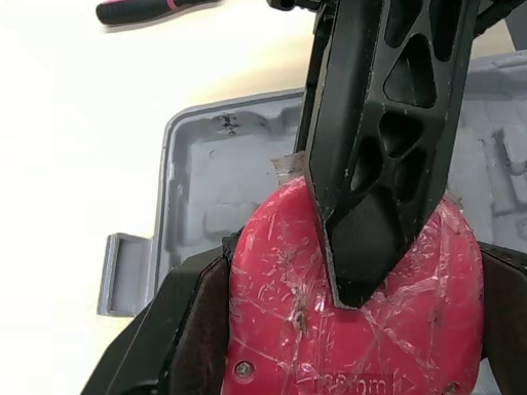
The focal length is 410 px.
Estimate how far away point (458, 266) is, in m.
0.09
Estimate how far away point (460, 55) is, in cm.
7.4
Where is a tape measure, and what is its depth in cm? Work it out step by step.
Position in the image: (296, 328)
Edges: (230, 295), (484, 316)
Apparent size = √((484 − 230)² + (316 − 295)²) = 255 px
Real size ≈ 5.5 cm
Depth = focal length × real size / apparent size = 410 × 5.5 / 255 = 8.8 cm
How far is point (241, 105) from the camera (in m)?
0.23
